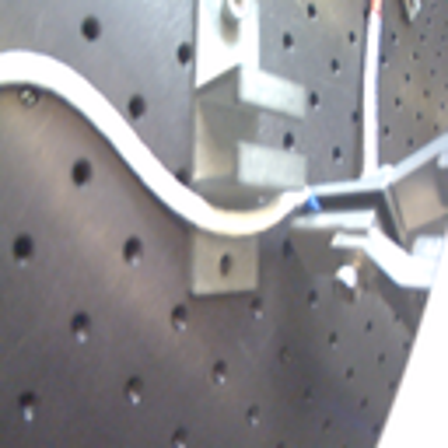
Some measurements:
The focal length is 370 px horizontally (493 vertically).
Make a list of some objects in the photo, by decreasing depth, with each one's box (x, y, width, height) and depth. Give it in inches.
- metal bracket: [189, 0, 115, 294]; 4.8 in
- black metal pegboard: [0, 0, 448, 448]; 4.2 in
- metal bolt: [18, 88, 20, 20]; 3.8 in
- white cable: [0, 49, 312, 189]; 3.6 in

